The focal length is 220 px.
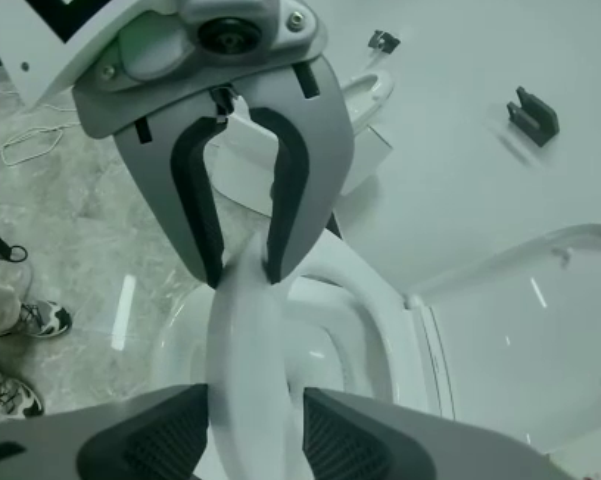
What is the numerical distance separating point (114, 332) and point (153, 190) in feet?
2.157

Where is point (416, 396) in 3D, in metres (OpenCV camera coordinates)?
(0.246, 0.297, 0.363)

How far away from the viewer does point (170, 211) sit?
9.6 centimetres

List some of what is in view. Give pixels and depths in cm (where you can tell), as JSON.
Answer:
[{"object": "seat", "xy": [246, 337], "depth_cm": 10.3}, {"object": "lid", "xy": [556, 326]}]

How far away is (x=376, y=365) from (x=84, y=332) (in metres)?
0.770

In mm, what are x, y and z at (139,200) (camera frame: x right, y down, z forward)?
(-648, -186, 772)

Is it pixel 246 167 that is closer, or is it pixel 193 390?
pixel 193 390

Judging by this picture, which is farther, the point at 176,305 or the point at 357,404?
the point at 176,305

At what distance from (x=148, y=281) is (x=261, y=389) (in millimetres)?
709

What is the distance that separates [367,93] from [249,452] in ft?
3.644

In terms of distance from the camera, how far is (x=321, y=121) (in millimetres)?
87

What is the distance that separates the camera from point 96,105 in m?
0.064

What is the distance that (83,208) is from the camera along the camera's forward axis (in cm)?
60.4

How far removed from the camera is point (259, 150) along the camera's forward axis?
895 mm

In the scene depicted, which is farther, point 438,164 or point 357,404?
point 438,164

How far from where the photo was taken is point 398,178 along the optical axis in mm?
1062

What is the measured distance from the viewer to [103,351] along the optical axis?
0.415 meters

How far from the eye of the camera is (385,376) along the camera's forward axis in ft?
1.273
